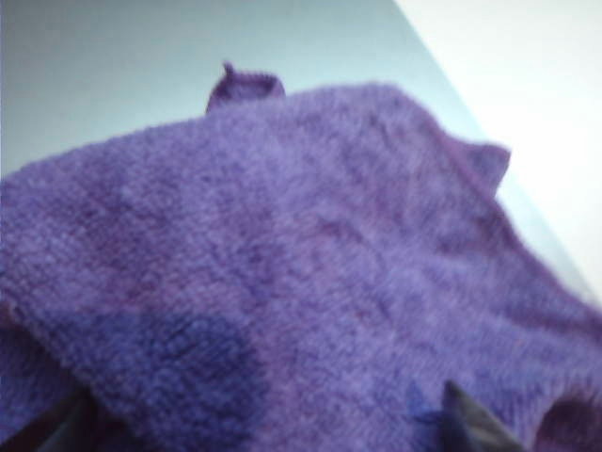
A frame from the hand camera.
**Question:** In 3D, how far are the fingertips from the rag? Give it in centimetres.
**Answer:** About 3.6 cm

